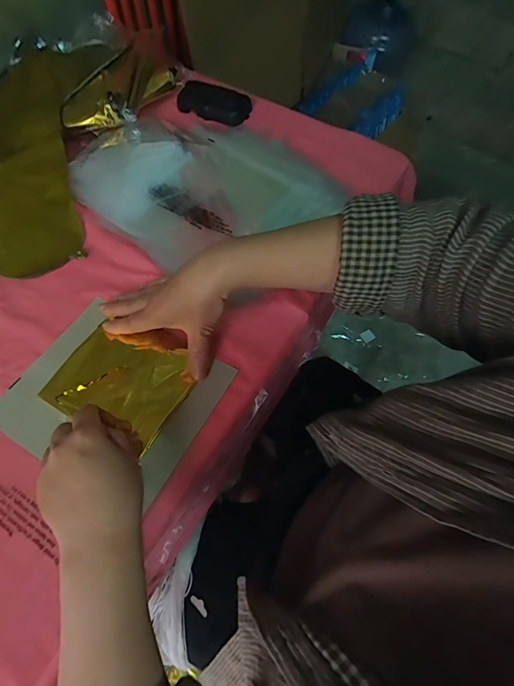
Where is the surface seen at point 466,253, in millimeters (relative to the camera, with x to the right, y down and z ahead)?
(156, -66, 264)

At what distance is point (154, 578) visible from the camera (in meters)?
0.377

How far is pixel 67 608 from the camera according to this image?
22.8 centimetres

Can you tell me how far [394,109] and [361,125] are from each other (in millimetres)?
103

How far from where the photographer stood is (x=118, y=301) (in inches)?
15.54

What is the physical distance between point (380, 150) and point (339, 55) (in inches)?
39.99

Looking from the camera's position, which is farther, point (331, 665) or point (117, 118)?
point (117, 118)

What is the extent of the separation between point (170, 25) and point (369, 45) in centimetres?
73.4

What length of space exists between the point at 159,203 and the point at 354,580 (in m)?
0.443

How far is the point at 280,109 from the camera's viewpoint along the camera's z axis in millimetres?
523

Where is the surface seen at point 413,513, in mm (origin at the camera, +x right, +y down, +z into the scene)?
(93, 102, 213)

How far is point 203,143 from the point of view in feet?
1.613

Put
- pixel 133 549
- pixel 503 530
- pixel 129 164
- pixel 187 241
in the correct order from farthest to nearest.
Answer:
pixel 129 164 → pixel 187 241 → pixel 133 549 → pixel 503 530

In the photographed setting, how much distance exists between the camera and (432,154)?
1.308 meters

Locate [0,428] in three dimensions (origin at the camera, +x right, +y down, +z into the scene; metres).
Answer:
(-0.246, 0.082, 0.342)

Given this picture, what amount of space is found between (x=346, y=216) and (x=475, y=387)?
0.161 m

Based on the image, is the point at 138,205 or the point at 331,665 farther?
the point at 138,205

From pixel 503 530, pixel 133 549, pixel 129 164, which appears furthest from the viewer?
pixel 129 164

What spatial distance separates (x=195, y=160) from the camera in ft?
1.596

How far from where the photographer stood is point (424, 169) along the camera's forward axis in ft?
4.410

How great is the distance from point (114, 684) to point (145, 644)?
0.078 feet

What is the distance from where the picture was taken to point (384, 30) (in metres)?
1.108

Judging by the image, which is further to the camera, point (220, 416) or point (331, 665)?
point (220, 416)
